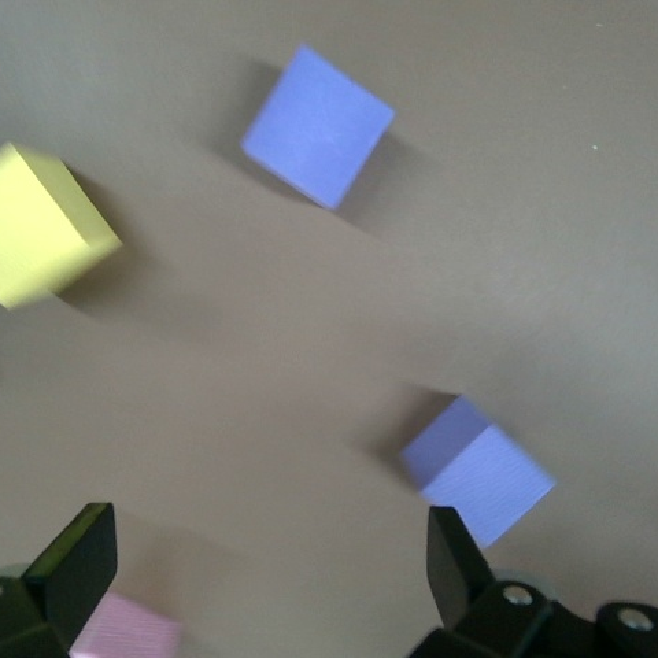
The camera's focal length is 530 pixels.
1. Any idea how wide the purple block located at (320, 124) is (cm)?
6.0
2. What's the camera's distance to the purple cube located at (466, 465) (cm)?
30.6
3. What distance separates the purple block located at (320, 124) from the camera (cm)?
27.8
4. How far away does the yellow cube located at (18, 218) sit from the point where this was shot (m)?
0.280
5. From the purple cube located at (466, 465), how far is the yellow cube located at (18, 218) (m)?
0.282
